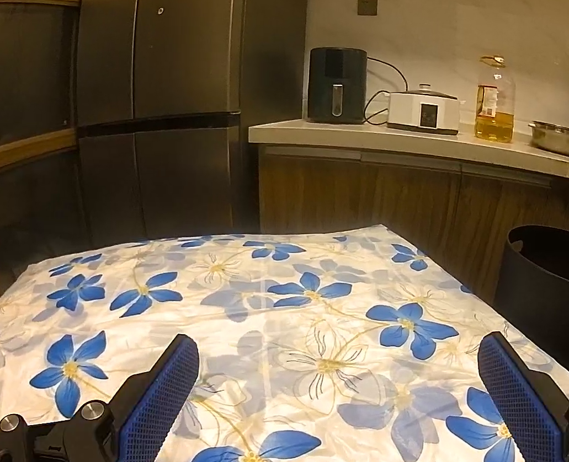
What's the depth to the surface at (x=391, y=420)?
A) 23.3 cm
B) 112.2 cm
C) 51.1 cm
A
How far away does the surface at (x=471, y=148) sit from the point where this was shot?
A) 81.7 cm
B) 29.0 cm
C) 48.7 cm
D) 137.2 cm
A
which one is more distant the surface at (x=473, y=336) or the surface at (x=553, y=203)
A) the surface at (x=473, y=336)
B) the surface at (x=553, y=203)
B
Give the depth of the surface at (x=155, y=189) relative to the camera.
A) 55.9 cm
B) 198.6 cm
C) 105.3 cm
C
